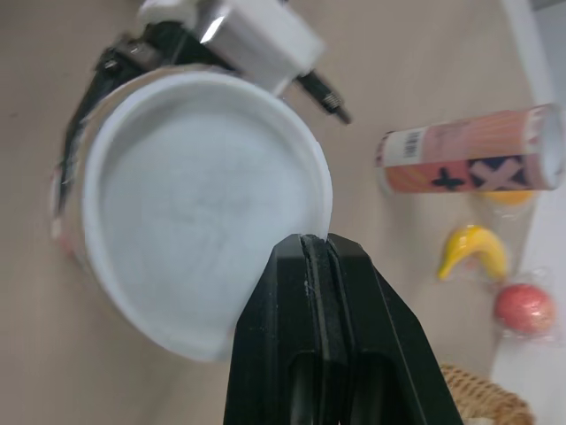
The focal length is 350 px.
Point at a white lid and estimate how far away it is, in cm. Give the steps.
Position in the image: (205, 172)
Edges: (115, 303), (278, 100)
Span in pixels = sqrt((278 - 115)^2 + (303 - 100)^2) = 260 px
True span ≈ 6.8 cm
Distance from the camera = focal length * true span / span in pixels = 350 * 6.8 / 260 = 9.2 cm
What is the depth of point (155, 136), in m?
0.087
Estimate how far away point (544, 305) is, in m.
0.499
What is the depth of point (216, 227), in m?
0.100
